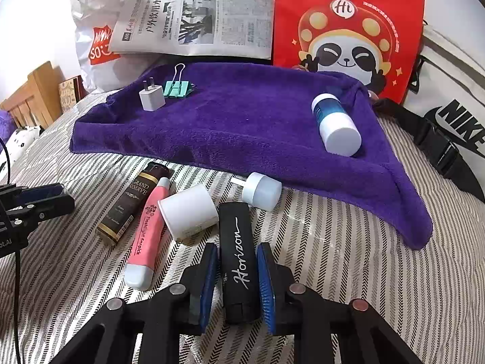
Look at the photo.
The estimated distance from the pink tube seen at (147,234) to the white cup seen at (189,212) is 0.034m.
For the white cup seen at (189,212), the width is 0.031m.
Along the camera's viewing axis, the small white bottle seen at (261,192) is 0.133m out.
